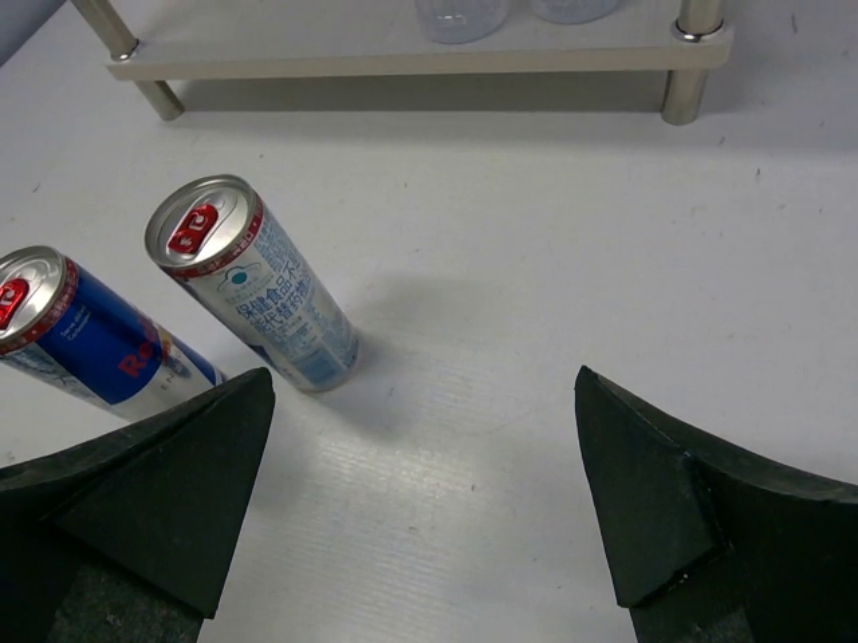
<question>How far must the end effector move forward until its tips are level with the can seen at column 70, row 331 (centimeters)?</question>
<answer>5.8</answer>
<question>How far is the can seen at column 70, row 331 laterally from where the fingertips are (centimeters)? Positive means right.</question>
<answer>-15.5</answer>
